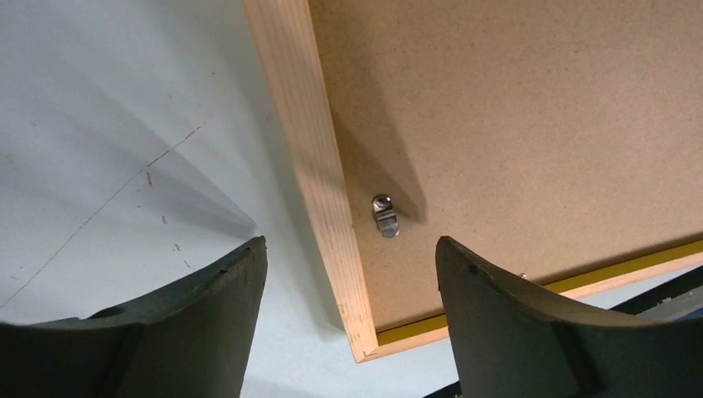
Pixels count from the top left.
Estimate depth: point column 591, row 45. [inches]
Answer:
The camera is 4.9 in from point column 591, row 45.
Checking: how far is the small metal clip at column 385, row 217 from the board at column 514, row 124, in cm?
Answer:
Roughly 6.4 cm.
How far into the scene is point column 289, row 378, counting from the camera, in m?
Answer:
Close to 0.247 m.
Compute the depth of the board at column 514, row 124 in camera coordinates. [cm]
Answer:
The board at column 514, row 124 sits about 13.9 cm away.
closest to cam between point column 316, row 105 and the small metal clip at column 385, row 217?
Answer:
Point column 316, row 105 is nearer the lens.
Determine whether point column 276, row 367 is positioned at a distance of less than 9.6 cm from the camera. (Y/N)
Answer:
N
